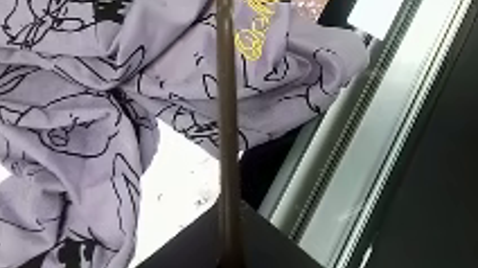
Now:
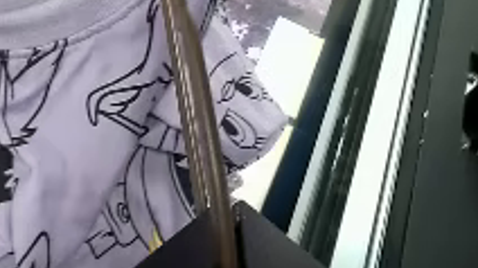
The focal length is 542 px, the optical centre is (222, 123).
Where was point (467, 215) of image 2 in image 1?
out of view
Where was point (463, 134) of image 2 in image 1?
out of view
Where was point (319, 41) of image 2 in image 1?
out of view
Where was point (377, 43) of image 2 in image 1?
out of view
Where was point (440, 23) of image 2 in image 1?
out of view
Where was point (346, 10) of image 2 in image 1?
out of view
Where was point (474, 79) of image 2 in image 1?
out of view
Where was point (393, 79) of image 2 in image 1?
out of view
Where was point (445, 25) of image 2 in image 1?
out of view
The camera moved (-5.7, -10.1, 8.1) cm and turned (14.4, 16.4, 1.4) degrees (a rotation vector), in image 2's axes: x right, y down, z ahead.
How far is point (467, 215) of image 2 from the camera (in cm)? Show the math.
Same point in image 1: out of view, so can't triangulate
Depth ≈ 46.0 cm
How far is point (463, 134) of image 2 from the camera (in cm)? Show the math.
Same point in image 1: out of view, so can't triangulate
Depth ≈ 49.5 cm
